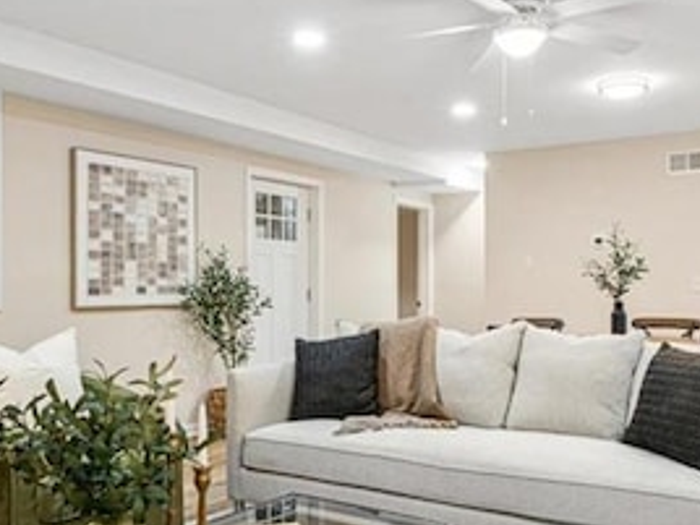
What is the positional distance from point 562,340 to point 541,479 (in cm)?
89

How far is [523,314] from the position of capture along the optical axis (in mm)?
7602

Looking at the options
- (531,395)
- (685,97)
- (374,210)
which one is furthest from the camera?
(374,210)

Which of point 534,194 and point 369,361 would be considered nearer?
point 369,361

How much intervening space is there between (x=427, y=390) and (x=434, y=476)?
677mm

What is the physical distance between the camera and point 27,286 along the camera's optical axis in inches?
193

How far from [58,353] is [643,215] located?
5460 millimetres

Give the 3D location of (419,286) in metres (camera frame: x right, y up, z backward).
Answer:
(0.91, -0.33, -10.01)

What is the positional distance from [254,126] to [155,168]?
0.79m

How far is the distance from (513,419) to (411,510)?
2.22ft

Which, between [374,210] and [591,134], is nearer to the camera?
[591,134]

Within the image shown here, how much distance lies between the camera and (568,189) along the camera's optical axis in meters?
7.41

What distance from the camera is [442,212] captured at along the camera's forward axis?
983 cm

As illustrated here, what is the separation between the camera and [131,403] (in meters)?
1.66

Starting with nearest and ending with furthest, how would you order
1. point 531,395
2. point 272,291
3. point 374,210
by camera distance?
point 531,395, point 272,291, point 374,210

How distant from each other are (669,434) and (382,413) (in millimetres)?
1341

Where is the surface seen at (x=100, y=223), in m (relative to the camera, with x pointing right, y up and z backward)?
(-1.70, 0.25, -5.32)

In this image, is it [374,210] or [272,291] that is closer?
[272,291]

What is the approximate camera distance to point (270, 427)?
364cm

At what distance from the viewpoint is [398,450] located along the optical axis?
311cm

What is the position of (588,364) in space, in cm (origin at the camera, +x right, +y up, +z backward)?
(103, -44, -327)

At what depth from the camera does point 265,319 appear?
22.2 feet

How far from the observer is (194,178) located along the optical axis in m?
6.04
